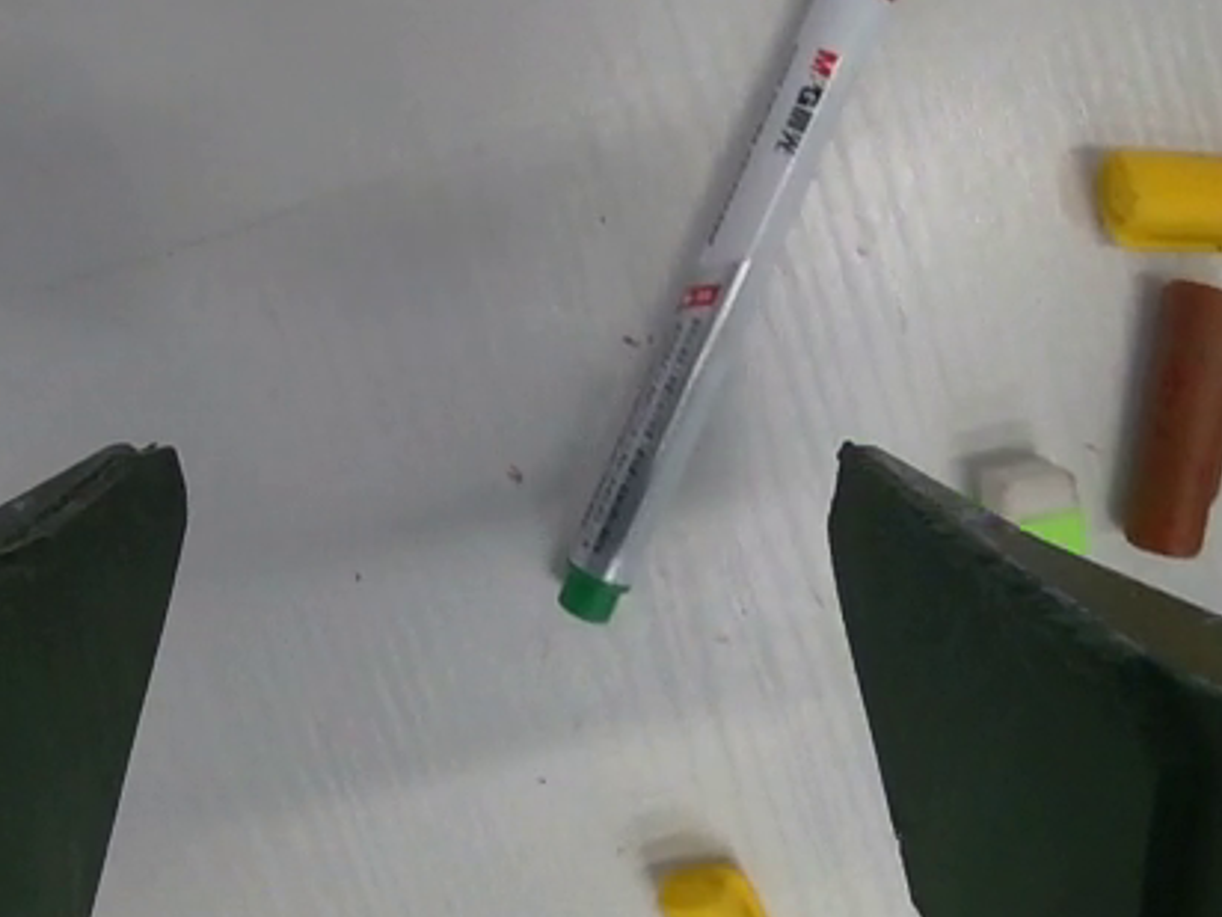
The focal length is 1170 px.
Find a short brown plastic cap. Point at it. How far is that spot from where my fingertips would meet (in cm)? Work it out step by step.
Where the fingertips would meet: at (500, 470), depth ~ 14.9 cm
Short brown plastic cap: at (1184, 411), depth ~ 17.2 cm
Ahead = object depth - fingertip depth = 17.2 - 14.9 = 2.3 cm
Right of the fingertips ~ 10.2 cm
Down from the fingertips ~ -0.6 cm
Total distance = sqrt(ahead**2 + right**2 + down**2) = sqrt(2.3**2 + 10.2**2 + (-0.6)**2) = 10.5 cm
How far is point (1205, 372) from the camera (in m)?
0.17
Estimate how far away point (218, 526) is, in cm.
17.8
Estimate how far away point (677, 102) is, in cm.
16.8
